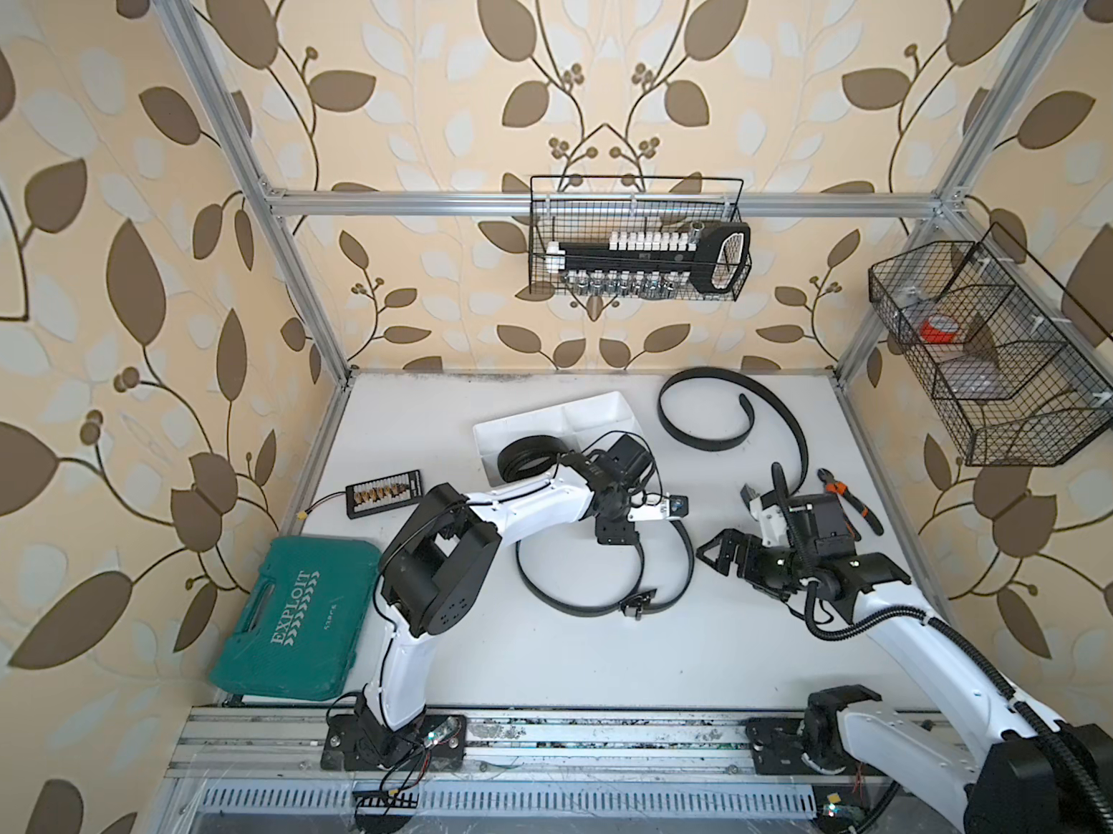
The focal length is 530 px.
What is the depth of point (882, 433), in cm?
117.6
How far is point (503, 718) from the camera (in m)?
0.79
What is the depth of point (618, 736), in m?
0.77
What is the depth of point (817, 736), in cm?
66.7
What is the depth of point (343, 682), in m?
0.80
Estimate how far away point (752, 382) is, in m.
1.18
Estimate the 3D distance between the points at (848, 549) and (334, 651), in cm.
75.2
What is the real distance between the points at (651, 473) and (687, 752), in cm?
40.1
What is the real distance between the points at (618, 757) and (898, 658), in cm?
40.9
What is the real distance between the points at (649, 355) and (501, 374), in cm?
34.6
